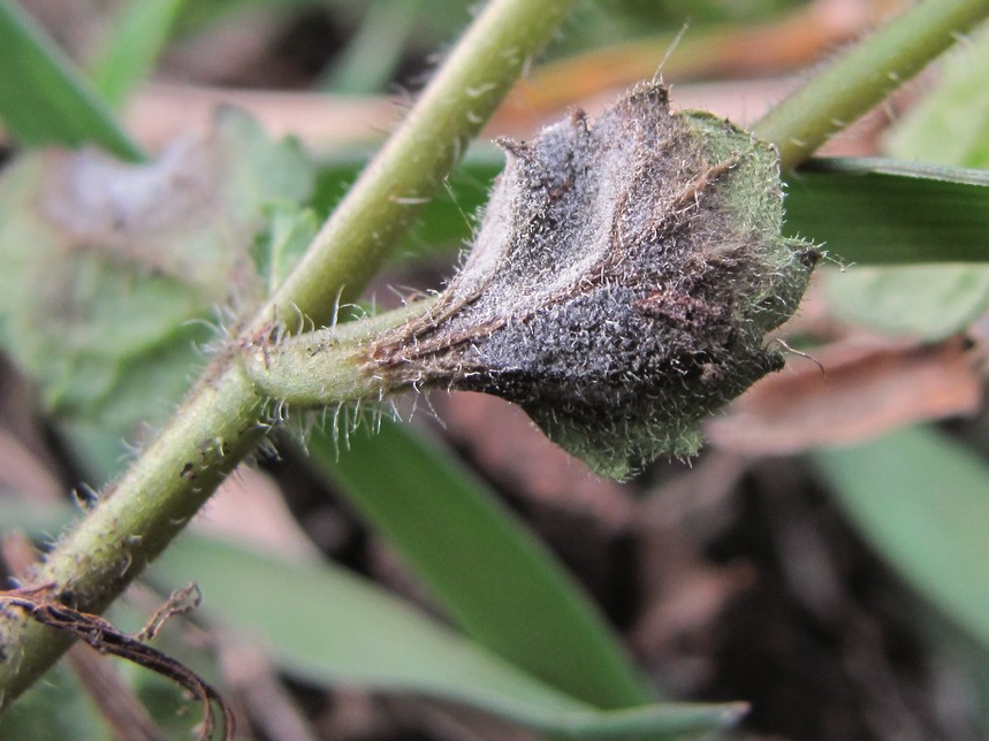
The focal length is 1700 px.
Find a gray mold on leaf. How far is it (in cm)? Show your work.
Pixel: (616, 283)
Opposite edges: (387, 382), (777, 173)
Size in the image = sqrt((777 - 387)^2 + (382 - 173)^2) = 442 px
Actual size ≈ 1.3 cm
Depth = focal length * actual size / size in the image = 1700 * 1.3 / 442 = 5.0 cm
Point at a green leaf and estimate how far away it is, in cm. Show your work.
Pixel: (390, 642)
Opposite edges: (156, 564), (730, 722)
Size in the image = sqrt((730 - 156)^2 + (722 - 564)^2) = 595 px
Actual size ≈ 2.4 cm
Depth = focal length * actual size / size in the image = 1700 * 2.4 / 595 = 6.9 cm
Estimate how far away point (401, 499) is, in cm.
6.8
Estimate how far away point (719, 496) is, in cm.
8.2
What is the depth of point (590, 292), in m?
0.05
